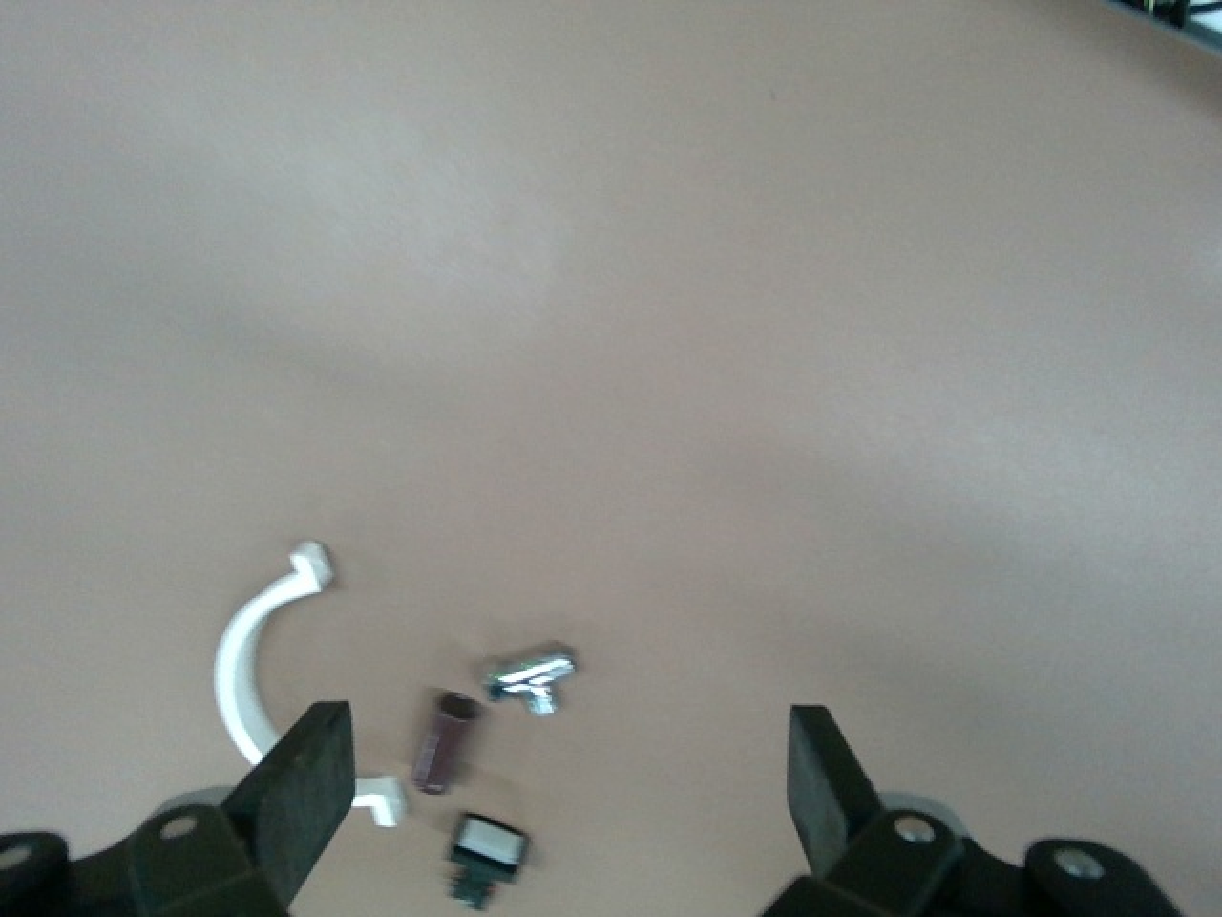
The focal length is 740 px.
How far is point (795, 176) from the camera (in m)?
0.437
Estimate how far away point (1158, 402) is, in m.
0.447
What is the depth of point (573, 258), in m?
0.452
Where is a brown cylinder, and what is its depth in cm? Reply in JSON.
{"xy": [455, 711], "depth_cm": 48.5}
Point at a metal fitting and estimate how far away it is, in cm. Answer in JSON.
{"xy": [527, 677], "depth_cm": 48.1}
